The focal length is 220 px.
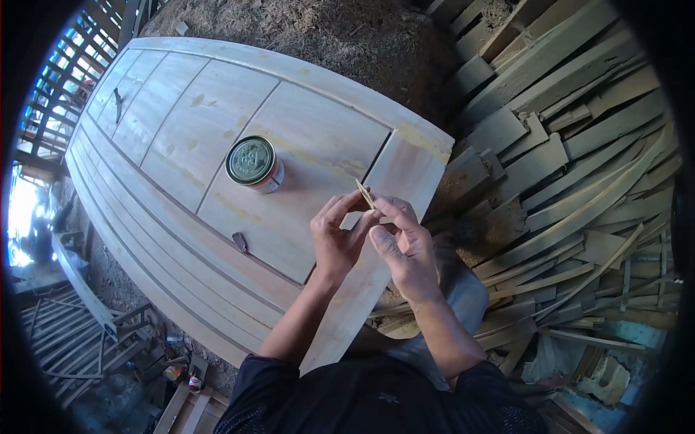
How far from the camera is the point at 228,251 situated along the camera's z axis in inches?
19.41

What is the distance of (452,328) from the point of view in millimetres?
285

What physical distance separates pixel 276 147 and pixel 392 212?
1.247 feet

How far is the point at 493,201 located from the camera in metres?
0.939

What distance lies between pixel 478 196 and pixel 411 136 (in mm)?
611

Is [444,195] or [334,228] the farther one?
[444,195]

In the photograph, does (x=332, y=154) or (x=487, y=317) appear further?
(x=487, y=317)

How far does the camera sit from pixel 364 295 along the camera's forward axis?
1.722ft

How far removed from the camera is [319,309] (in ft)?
1.164

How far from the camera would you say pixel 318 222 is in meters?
0.313

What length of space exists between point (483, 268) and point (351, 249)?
40.64 inches

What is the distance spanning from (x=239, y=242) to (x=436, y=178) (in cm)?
52.5

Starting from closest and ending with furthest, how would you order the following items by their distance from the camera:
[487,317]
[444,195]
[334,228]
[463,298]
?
1. [334,228]
2. [463,298]
3. [444,195]
4. [487,317]

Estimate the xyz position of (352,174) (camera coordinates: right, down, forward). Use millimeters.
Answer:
(4, -119, 529)

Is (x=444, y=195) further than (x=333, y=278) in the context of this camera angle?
Yes

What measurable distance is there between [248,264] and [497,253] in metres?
1.108

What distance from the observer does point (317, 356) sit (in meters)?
0.509

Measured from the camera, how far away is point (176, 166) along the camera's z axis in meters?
0.478

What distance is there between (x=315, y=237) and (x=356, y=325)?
12.29 inches

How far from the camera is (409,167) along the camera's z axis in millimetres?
538

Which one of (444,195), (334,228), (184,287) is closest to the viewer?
(334,228)

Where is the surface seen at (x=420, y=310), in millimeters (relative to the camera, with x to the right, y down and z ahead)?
(97, 122, 283)

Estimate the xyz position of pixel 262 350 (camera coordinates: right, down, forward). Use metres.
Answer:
(-0.164, 0.235, 0.339)
